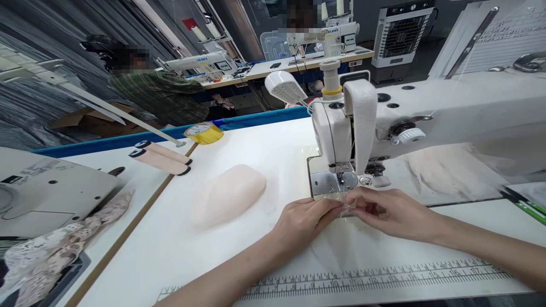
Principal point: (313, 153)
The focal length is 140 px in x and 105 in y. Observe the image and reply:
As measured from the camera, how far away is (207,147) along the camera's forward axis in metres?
0.45

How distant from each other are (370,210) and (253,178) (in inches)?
9.21

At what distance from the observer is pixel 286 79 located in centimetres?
11.5

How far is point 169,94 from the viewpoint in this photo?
93.5cm

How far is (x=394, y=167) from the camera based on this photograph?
0.30 m

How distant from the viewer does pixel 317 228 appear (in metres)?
0.19

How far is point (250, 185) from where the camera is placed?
27.4cm

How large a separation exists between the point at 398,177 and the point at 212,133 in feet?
1.83

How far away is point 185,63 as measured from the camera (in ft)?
3.44

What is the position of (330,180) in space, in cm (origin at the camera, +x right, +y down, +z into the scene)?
(3.7, 7.7, 29.1)

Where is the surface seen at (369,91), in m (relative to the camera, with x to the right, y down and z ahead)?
(0.030, -0.043, 0.071)

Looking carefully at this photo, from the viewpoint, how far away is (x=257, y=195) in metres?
0.28

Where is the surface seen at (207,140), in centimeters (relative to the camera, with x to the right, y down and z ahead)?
(-35.9, -5.9, 46.2)

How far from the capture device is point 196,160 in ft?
1.38
